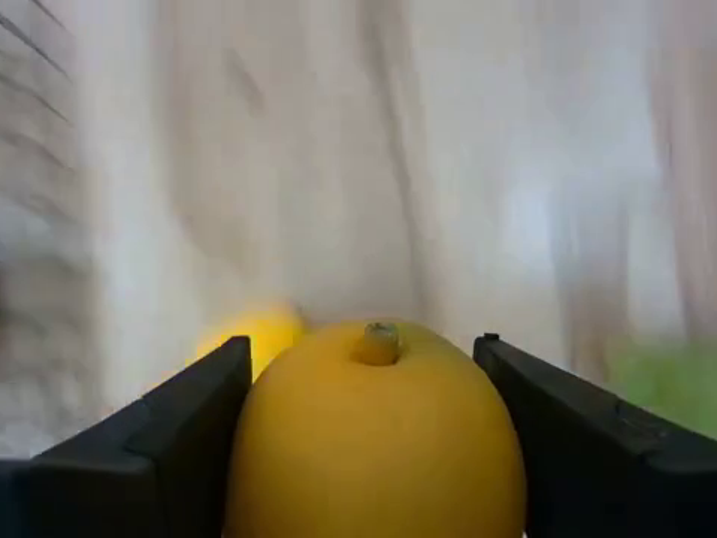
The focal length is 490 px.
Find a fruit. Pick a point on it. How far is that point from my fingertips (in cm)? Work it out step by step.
Where the fingertips would meet: pixel (366, 358), depth: about 11.0 cm
Fruit: pixel (378, 456), depth: about 7.0 cm
Forward = object depth - fingertip depth = 7.0 - 11.0 = -4.0 cm
Right of the fingertips: about -0.2 cm
Down from the fingertips: about 0.7 cm
Distance = sqrt(forward^2 + right^2 + down^2) = sqrt((-4.0)^2 + (-0.2)^2 + 0.7^2) = 4.1 cm
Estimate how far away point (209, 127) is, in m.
0.248
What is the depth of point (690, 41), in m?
0.187
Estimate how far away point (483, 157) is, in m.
0.209
